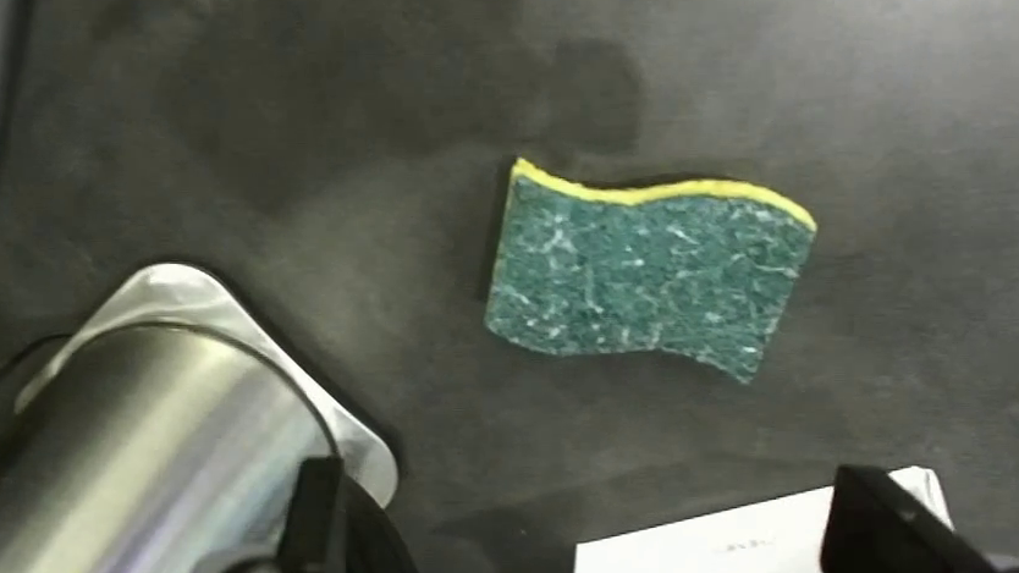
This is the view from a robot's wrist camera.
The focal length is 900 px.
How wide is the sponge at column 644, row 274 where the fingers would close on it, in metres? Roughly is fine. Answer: The sponge at column 644, row 274: about 0.07 metres.
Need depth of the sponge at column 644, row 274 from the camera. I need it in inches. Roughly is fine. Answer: I'd say 13 inches.
